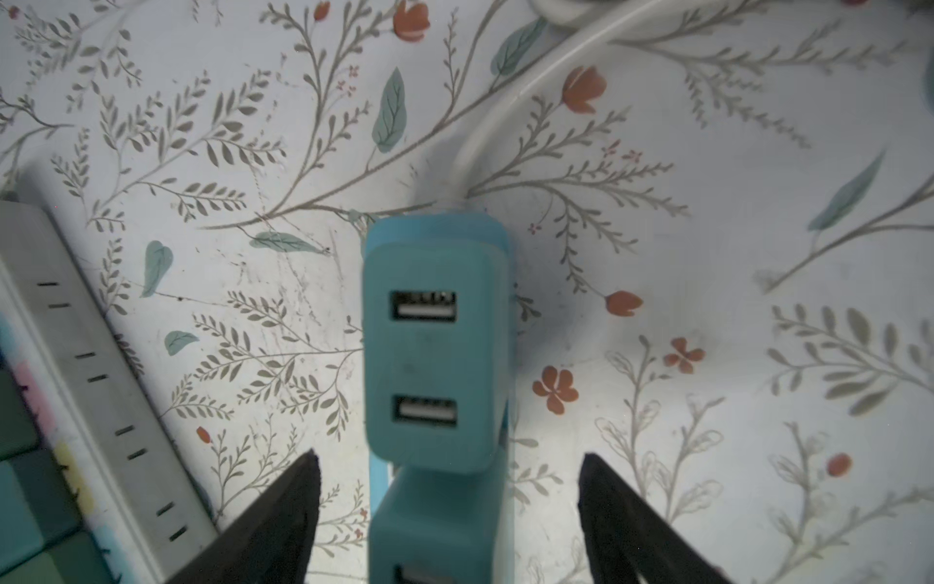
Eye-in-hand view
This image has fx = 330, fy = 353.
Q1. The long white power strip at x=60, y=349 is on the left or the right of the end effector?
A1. left

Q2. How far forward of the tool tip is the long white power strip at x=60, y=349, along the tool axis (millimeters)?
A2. 71

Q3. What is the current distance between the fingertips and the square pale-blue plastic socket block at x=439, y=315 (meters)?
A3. 0.057

